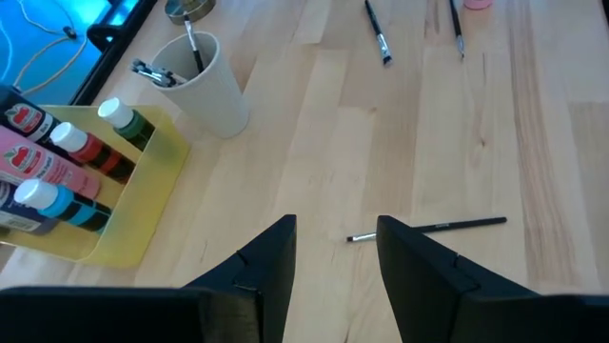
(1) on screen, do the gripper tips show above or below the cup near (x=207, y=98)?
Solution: Below.
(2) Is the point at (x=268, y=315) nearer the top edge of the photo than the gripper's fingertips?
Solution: No.
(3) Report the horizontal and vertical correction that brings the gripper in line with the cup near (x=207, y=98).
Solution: Left: 11.7 cm, up: 2.0 cm.
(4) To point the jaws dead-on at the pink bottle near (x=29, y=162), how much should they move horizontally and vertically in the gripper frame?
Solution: Left: 31.5 cm, down: 4.6 cm.
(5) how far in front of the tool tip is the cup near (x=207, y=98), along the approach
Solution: Approx. 23.8 cm.
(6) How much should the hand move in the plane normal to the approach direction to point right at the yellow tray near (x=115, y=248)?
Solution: Left: 20.4 cm, down: 11.9 cm.
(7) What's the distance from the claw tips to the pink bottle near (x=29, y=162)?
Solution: Approx. 38.7 cm.
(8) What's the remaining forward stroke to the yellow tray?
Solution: Approx. 16.7 cm.
